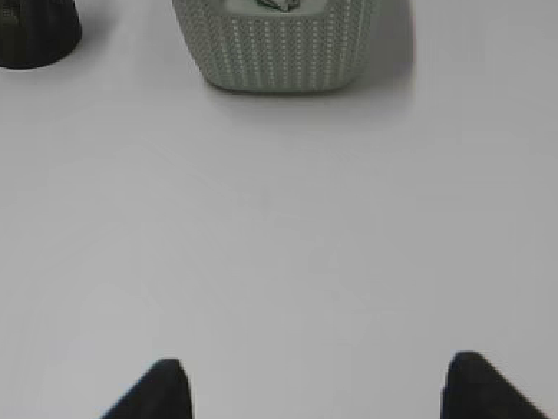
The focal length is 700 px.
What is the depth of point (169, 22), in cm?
56.3
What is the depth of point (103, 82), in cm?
52.0
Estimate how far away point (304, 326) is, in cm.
39.4
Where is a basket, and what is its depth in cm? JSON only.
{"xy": [253, 48], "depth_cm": 46.9}
